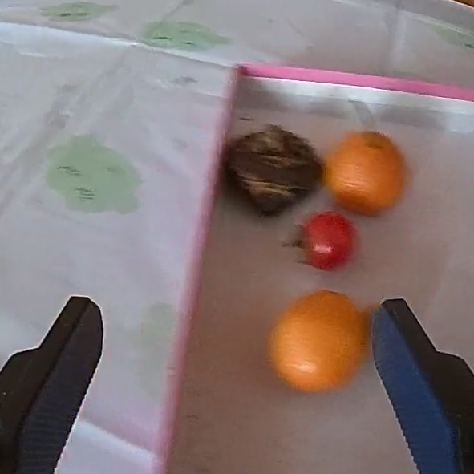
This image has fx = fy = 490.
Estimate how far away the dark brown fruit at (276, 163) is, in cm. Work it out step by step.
True size ≈ 4.3 cm
Endpoints: (236, 188), (309, 143)
Apparent size = sqrt((309 - 236)^2 + (188 - 143)^2) = 86 px
Distance from the camera = focal length * true size / apparent size = 490 * 4.3 / 86 = 24.5 cm
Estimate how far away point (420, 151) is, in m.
0.275
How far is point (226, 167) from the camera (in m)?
0.249
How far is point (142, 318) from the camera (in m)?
0.195
